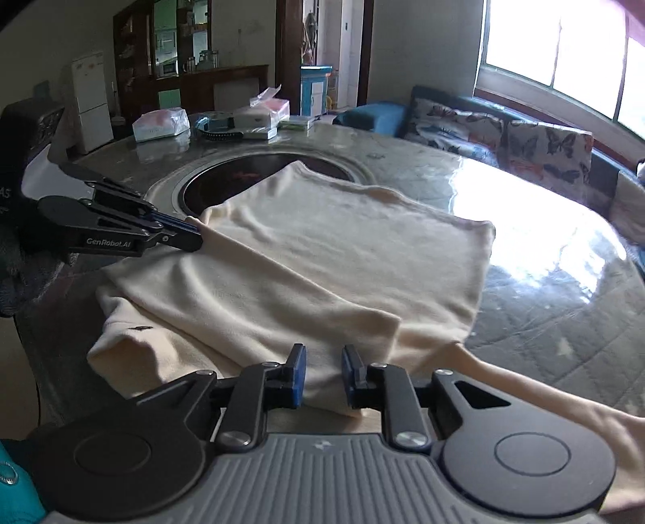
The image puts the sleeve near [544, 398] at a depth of 0.140 metres.
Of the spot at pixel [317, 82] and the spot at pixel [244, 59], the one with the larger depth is the spot at pixel [317, 82].
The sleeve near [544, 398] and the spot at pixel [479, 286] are 0.112 metres apart.
